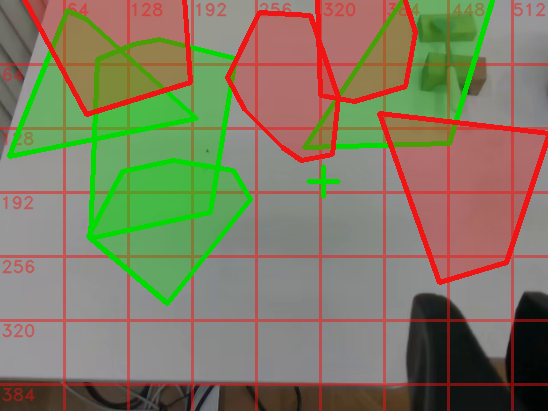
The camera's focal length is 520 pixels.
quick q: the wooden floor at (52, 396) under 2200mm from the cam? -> yes
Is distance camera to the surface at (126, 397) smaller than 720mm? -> no
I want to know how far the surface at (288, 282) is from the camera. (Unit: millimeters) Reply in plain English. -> The camera's distance to the surface at (288, 282) comes out to 504mm.
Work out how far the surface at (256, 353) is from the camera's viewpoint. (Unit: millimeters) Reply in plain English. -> The camera is separated from the surface at (256, 353) by 476mm.
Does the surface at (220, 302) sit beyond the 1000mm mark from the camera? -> no
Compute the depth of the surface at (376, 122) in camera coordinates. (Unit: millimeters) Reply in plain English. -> The photo places the surface at (376, 122) at a depth of 583mm.
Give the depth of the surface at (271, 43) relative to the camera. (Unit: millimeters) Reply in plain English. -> From where the picture was taken, the surface at (271, 43) is about 639mm away.
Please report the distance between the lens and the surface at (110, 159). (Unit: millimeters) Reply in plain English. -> In this image, the depth of the surface at (110, 159) is roughly 572mm.
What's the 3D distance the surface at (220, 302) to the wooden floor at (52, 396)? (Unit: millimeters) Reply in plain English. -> A straight line from the surface at (220, 302) to the wooden floor at (52, 396) would be 1136mm long.
